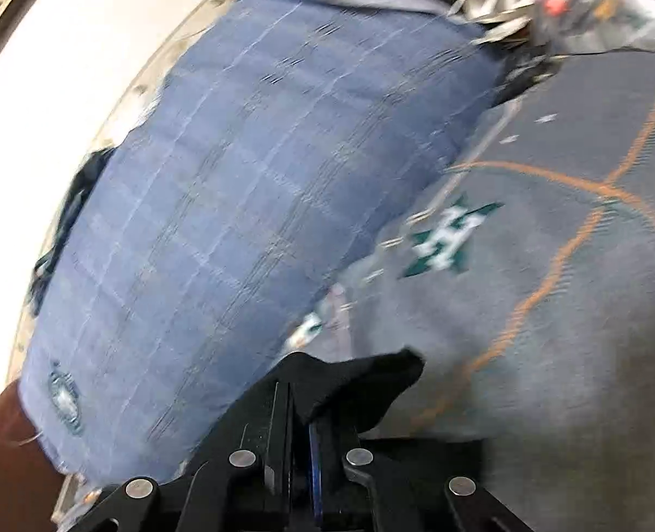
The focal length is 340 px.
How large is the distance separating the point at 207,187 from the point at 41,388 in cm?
62.7

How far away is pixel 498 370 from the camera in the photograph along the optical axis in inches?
6.60

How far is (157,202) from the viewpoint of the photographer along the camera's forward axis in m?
0.477

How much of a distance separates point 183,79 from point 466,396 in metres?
0.587

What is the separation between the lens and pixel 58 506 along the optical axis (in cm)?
46.8

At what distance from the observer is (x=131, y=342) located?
49.2 centimetres

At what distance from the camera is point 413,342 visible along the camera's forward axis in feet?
0.792

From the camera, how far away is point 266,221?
1.518 ft

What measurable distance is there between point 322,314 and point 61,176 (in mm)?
780

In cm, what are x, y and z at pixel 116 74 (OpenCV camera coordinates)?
(-50.8, -50.6, 62.2)

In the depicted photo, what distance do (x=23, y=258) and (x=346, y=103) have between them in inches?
37.55

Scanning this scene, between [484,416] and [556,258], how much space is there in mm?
107

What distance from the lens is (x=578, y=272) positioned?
15.7 cm

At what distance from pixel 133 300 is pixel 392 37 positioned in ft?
1.954

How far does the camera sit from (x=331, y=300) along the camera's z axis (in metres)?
0.447

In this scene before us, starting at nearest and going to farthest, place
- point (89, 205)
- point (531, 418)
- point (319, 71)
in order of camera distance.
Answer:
point (531, 418)
point (319, 71)
point (89, 205)

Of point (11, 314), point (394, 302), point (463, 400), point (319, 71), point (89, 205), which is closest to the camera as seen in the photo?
point (463, 400)

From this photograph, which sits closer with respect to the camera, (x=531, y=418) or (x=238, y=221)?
(x=531, y=418)

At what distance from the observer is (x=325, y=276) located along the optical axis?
1.555 ft

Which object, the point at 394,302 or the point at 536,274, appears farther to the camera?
the point at 394,302

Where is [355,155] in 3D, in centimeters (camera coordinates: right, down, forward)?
(4.1, -15.3, 44.5)

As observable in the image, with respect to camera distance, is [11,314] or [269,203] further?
[11,314]

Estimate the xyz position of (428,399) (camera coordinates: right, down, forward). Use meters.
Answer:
(0.066, 0.083, 0.195)
